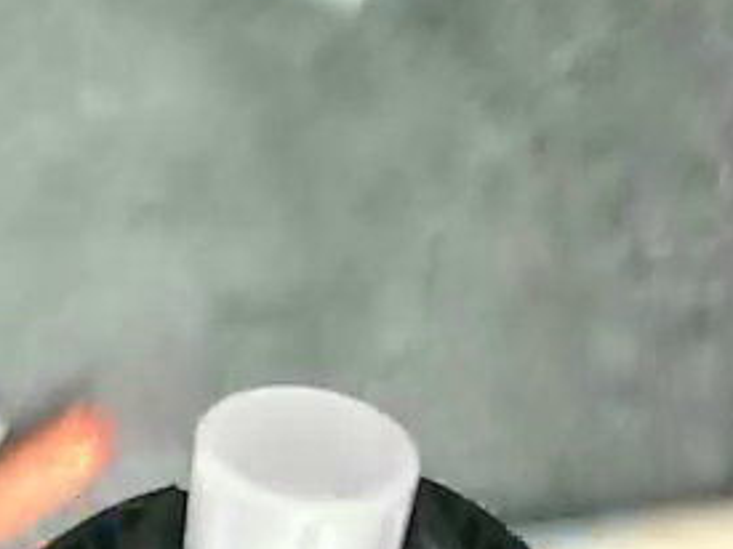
- Are the camera and the spot at (278, 57) separated by more than 73 millimeters?
- Yes
- is the spot at (374, 523) nearer to camera compared to the spot at (569, 57)
- Yes
- Find the difference in distance from the camera, the spot at (67, 505) versus the spot at (406, 83).
- 26 millimeters
